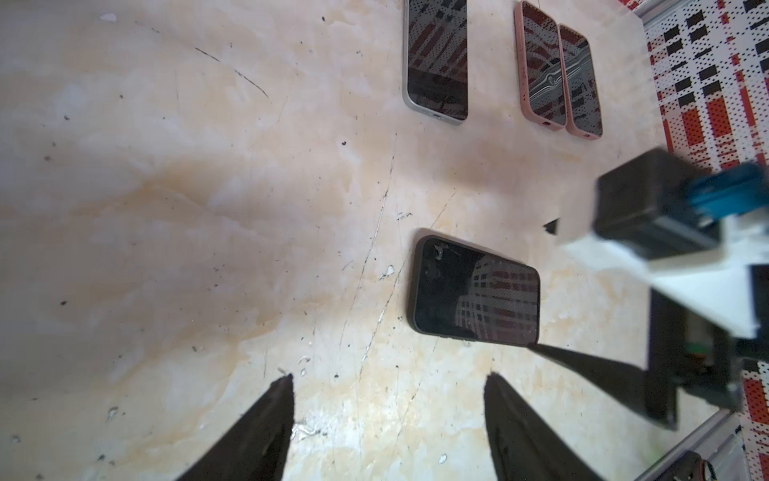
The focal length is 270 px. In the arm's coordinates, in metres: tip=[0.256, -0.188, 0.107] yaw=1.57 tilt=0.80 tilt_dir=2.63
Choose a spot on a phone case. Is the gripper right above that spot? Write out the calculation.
Phone case: at (538, 119)
Spot straight below the gripper: (319, 350)
Gap right in the image ≈ 0.243 m
Gap up in the image ≈ 0.225 m
Image right, in the arm's axes = (cos(yaw), sin(yaw)) = (cos(1.57), sin(1.57)) = (0.001, 1.000)
Image up, in the arm's axes = (-sin(yaw), cos(yaw)) = (-1.000, 0.001)
Move = gap right × image right + gap up × image up = 0.243 × (0.001, 1.000) + 0.225 × (-1.000, 0.001) = (-0.225, 0.243) m
Target = tip + move = (0.256, -0.188) + (-0.225, 0.243) = (0.031, 0.055) m
Distance to move = √((-0.225)² + 0.243²) = 0.331 m
Lined up (within 0.02 m)? 0.331 ≥ 0.02, so no
